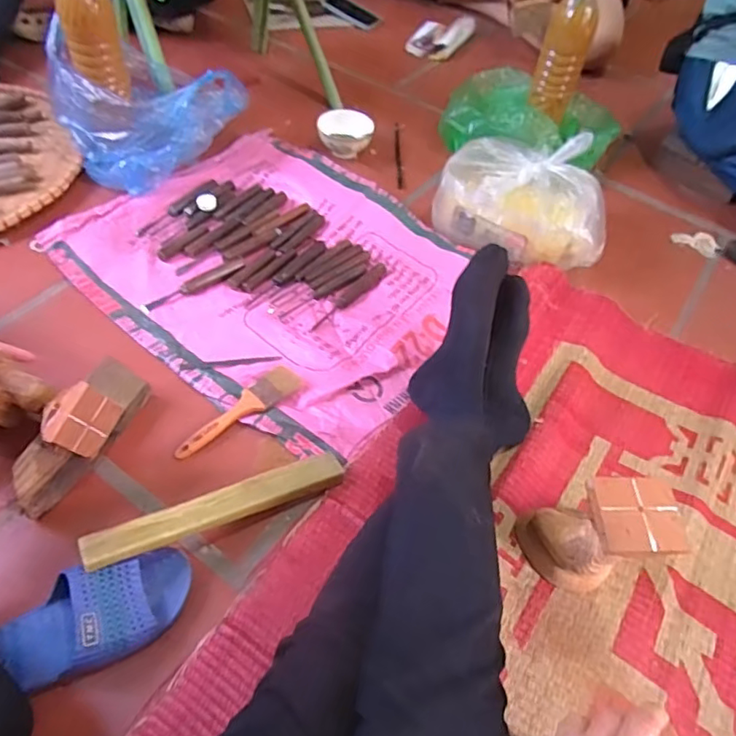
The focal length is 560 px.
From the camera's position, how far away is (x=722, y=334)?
942 mm

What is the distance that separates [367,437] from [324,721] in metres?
0.341

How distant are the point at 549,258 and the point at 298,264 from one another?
16.02 inches

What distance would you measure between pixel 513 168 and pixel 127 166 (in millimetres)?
631

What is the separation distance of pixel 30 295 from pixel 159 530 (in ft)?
1.472

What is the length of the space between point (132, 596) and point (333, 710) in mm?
240

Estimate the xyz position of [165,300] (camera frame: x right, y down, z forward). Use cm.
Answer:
(-30.2, -10.1, 83.5)

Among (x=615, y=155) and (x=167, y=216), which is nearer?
(x=167, y=216)

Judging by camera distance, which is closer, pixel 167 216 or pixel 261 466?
pixel 261 466

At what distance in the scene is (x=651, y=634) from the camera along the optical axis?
59.9 centimetres

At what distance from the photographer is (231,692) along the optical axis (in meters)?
0.537

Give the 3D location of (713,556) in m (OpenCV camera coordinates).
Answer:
(0.411, 0.224, 0.665)

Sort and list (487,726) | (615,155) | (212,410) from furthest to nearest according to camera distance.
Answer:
(615,155) → (212,410) → (487,726)

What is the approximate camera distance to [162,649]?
21.93 inches

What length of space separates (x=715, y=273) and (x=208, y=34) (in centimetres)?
119.7

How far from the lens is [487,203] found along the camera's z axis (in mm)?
853

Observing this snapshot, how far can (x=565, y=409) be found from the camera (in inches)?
29.66

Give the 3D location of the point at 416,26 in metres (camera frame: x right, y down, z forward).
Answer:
(0.124, -0.874, 1.432)

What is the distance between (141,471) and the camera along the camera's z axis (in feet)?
2.190

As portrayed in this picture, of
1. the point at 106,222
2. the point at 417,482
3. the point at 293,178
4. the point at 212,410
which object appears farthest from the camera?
the point at 293,178

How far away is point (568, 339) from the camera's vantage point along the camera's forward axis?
2.741 feet

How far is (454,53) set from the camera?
1.344m

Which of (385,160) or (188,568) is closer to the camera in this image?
(188,568)
